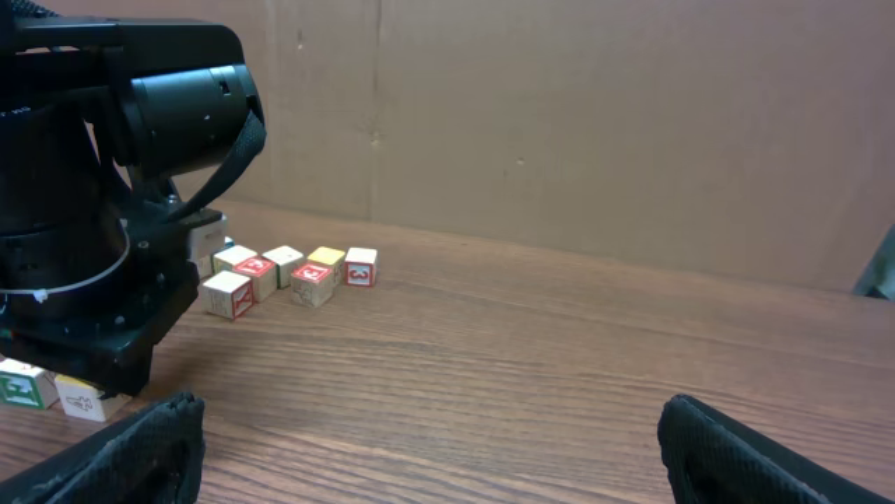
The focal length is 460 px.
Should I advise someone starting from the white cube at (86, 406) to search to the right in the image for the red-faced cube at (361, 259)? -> yes
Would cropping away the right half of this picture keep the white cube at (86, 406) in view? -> yes
